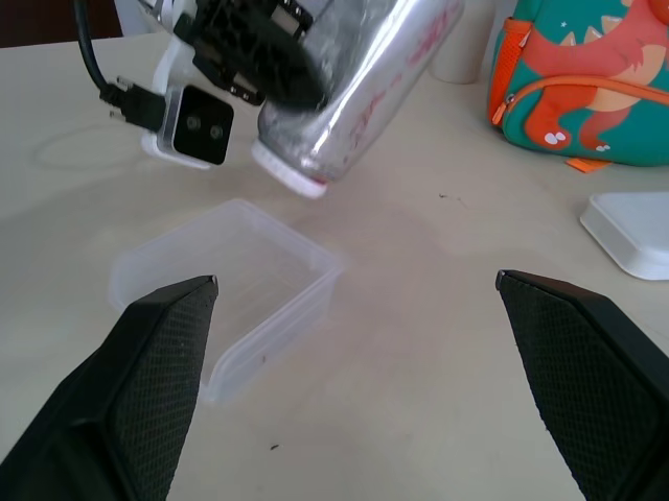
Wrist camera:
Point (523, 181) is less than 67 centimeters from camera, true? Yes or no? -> Yes.
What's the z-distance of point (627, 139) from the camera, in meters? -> Approximately 0.420 meters.
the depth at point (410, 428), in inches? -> Approximately 7.9 inches.
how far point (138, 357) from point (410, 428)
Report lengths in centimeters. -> Approximately 17.0 centimeters.
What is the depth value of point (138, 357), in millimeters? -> Approximately 64 millimeters.
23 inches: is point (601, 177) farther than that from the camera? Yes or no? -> No.
